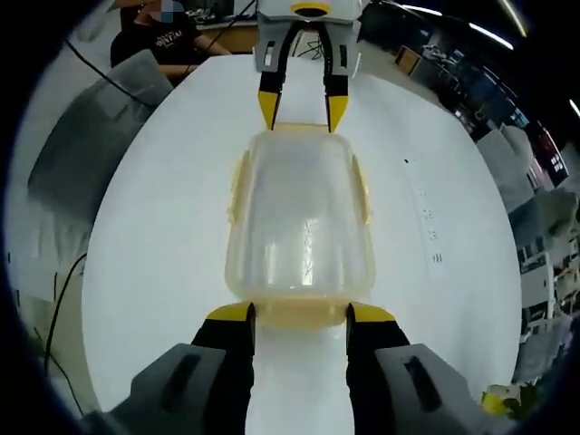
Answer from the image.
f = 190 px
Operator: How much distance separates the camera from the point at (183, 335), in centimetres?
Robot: 16.8 centimetres
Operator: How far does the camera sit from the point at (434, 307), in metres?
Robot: 0.228 metres
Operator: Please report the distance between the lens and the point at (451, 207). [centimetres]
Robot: 32.5 centimetres
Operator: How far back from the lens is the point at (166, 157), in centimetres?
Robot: 26.1 centimetres
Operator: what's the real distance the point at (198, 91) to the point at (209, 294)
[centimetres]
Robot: 45.9 centimetres
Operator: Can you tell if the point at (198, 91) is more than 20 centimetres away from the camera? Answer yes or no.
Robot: Yes
